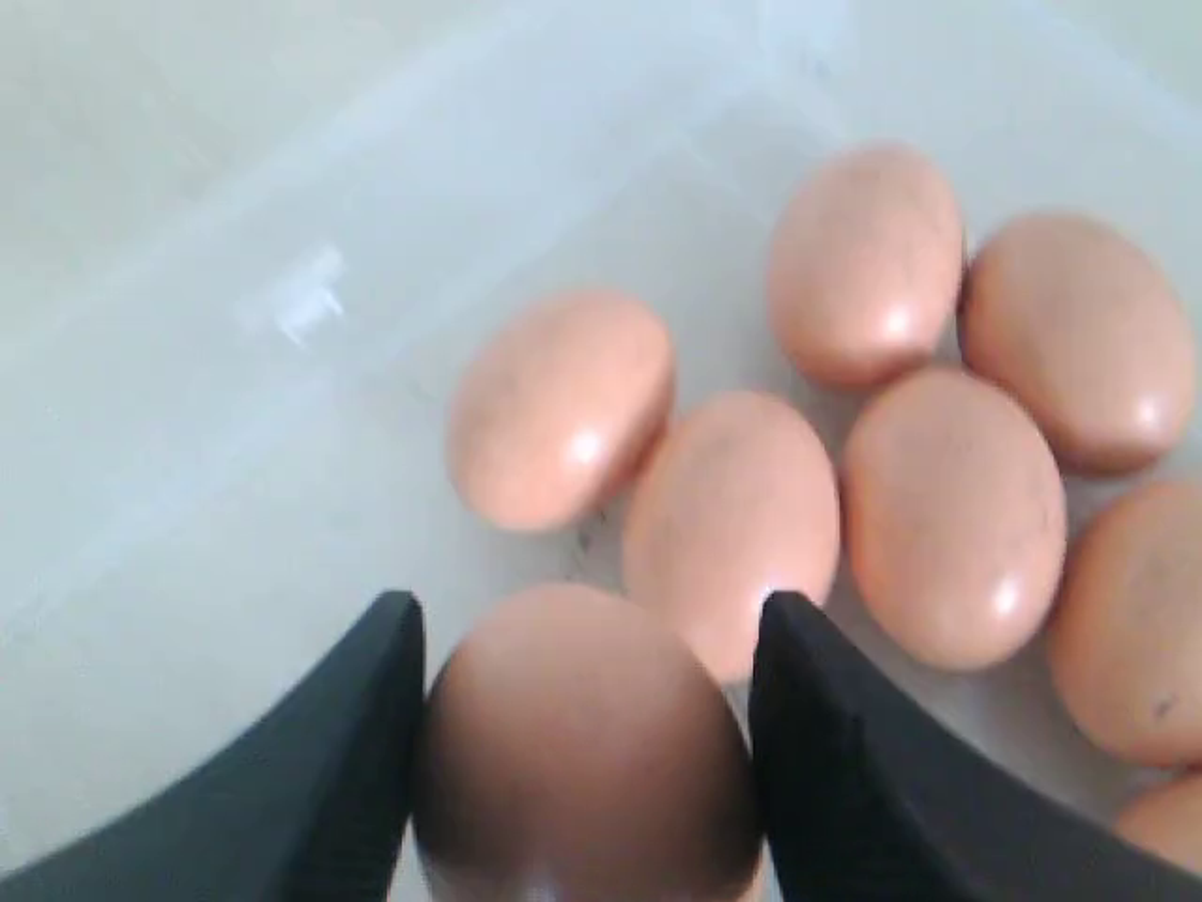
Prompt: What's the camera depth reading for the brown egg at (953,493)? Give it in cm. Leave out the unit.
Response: 18.1

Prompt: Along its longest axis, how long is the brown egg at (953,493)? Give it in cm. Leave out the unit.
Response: 6.0

